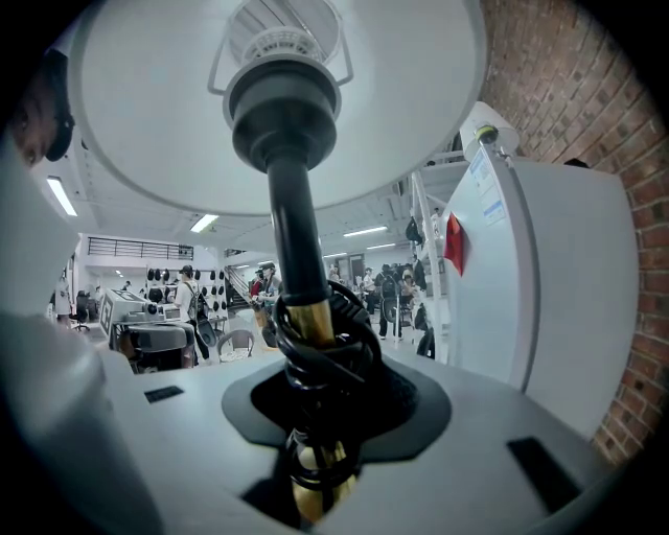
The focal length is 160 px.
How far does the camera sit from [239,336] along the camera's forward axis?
193.9 cm

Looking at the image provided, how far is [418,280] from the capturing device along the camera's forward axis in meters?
1.318

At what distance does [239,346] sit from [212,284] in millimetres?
2599

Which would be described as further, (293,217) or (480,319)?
(480,319)

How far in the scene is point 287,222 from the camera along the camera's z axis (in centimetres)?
6.9

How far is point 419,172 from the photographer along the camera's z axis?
70.5 cm

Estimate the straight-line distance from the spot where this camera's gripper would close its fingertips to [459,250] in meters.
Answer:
0.452

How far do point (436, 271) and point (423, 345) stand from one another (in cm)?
39.4

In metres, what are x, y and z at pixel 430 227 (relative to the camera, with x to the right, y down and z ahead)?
(0.438, -0.200, 0.686)

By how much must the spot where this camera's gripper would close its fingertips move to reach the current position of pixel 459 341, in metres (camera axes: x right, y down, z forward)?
(0.445, 0.210, 0.357)

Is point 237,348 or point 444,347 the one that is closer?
point 444,347

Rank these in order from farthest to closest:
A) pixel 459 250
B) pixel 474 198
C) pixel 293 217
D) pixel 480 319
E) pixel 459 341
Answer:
pixel 459 341
pixel 459 250
pixel 480 319
pixel 474 198
pixel 293 217

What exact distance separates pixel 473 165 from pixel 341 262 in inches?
197.99

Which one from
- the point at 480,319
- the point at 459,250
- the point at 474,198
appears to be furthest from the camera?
the point at 459,250

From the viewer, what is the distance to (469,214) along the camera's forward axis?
0.304 meters

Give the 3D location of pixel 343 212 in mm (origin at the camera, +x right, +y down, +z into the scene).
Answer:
(113, -1336, 3636)

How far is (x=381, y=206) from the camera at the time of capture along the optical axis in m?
3.408

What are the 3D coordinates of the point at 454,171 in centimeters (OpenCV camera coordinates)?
(65.7, -55.3, 70.0)

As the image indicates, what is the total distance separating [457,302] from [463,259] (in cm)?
19.6

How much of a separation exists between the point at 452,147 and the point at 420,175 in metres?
1.024

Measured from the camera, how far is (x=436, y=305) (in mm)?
674

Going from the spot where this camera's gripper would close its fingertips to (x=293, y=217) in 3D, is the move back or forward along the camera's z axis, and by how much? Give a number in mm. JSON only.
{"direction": "back", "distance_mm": 37}

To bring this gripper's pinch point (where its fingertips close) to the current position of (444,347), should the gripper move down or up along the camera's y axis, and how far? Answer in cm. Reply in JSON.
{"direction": "down", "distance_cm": 32.7}

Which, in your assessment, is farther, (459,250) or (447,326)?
(447,326)

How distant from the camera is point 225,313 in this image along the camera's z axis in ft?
11.742

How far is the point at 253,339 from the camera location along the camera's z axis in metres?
1.975

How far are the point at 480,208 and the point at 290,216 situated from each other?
37.8 cm
